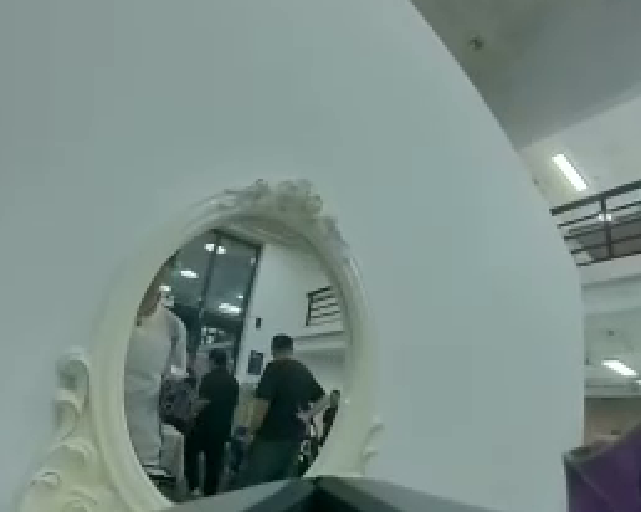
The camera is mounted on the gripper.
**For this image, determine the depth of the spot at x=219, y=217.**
approximately 672 mm

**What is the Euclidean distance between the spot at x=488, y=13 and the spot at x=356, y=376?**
approximately 5017 mm

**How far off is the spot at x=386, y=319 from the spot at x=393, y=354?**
approximately 82 mm

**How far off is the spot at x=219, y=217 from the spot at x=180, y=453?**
approximately 425 mm

